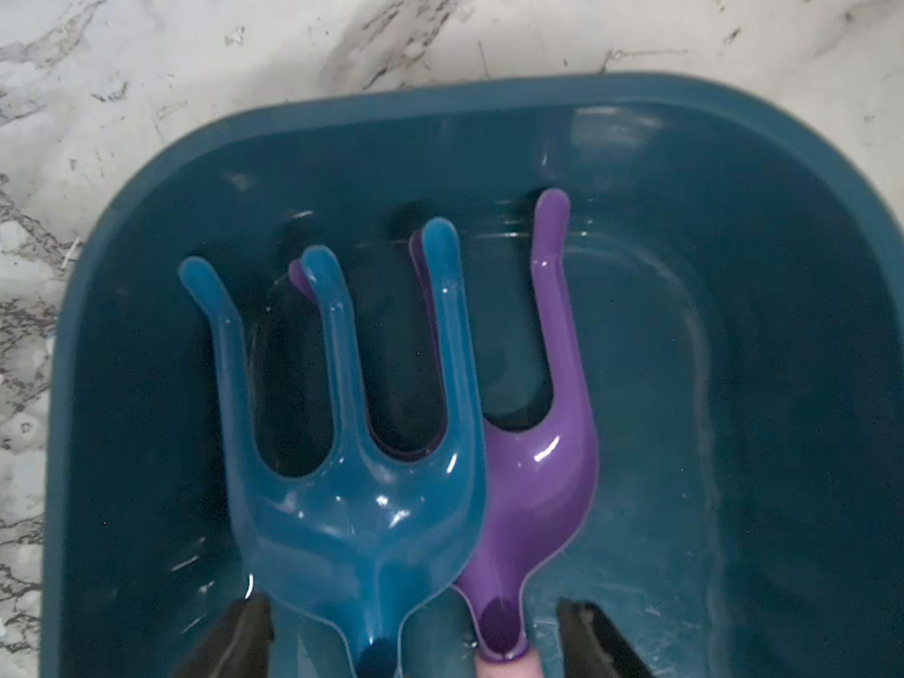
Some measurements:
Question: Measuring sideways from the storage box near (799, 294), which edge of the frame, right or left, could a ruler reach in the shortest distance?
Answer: Right

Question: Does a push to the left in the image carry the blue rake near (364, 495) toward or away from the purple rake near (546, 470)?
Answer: Away from

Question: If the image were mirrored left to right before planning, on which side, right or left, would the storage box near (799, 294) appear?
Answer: Left

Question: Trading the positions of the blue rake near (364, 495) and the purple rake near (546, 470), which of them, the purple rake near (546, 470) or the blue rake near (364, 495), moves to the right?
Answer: The blue rake

